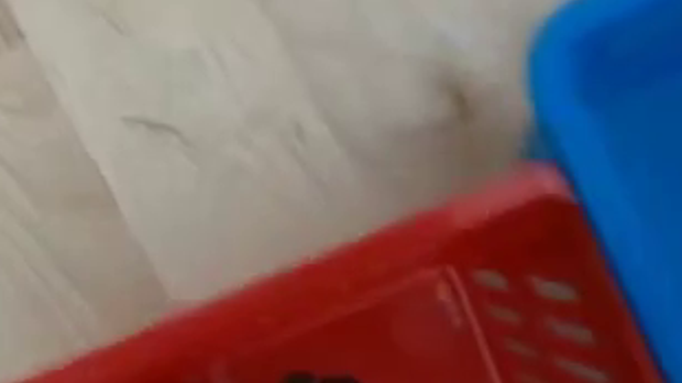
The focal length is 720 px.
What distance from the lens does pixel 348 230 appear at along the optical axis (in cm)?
15.8

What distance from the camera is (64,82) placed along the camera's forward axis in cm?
15.7

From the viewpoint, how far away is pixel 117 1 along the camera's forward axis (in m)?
0.157

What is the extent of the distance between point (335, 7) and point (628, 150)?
6.7 centimetres

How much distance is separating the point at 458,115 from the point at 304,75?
34 mm

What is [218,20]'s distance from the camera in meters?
0.158

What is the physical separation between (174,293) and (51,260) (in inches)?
1.17

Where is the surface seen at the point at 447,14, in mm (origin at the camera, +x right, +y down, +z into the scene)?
(22, -37, 159)

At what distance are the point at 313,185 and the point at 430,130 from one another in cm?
2.7

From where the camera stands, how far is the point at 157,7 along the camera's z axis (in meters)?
0.157

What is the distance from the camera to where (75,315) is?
15.7 cm

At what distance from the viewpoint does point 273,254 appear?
15.8 cm

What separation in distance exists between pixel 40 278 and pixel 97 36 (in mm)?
56

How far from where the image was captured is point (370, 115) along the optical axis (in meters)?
0.159

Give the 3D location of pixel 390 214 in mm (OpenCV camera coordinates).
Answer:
(10, 5, 158)

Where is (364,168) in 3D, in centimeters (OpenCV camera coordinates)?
(0.5, -0.5, 15.9)

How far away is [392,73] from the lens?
0.159m
